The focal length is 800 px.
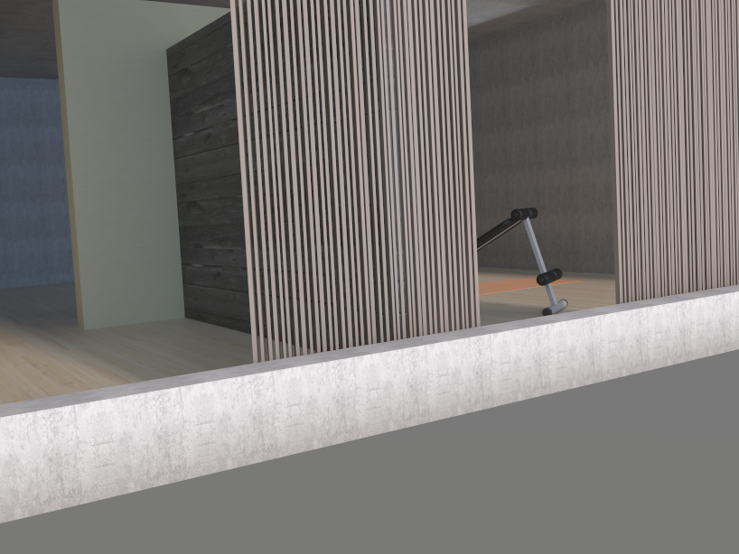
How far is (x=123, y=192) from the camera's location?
620 cm

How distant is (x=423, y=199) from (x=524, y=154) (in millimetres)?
6011

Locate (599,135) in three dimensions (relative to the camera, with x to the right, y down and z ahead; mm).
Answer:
(2354, -1448, 8170)

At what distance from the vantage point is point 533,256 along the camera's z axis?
914cm

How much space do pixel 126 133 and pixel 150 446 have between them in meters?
4.14

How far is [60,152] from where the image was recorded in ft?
35.8

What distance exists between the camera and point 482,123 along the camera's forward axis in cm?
965

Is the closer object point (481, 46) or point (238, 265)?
point (238, 265)

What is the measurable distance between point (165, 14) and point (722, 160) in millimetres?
4277

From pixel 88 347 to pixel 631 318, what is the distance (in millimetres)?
3385

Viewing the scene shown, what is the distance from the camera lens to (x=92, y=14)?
19.7ft

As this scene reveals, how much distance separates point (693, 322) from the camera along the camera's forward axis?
160 inches

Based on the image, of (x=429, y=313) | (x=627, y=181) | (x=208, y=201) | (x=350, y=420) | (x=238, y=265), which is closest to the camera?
(x=350, y=420)

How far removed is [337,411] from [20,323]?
4.68m

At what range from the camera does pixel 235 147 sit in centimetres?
537

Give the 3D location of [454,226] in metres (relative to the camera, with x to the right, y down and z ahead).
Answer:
(0.38, -0.22, 3.54)

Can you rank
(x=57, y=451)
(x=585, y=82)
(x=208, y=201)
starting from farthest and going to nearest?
(x=585, y=82), (x=208, y=201), (x=57, y=451)

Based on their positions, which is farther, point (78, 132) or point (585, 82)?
point (585, 82)

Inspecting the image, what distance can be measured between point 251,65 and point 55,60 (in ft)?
25.2

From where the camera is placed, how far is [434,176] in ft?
11.2

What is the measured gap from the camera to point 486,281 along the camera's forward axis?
807 centimetres

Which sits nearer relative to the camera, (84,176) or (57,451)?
(57,451)

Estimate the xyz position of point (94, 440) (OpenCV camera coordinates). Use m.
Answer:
(-0.85, 0.51, 2.49)
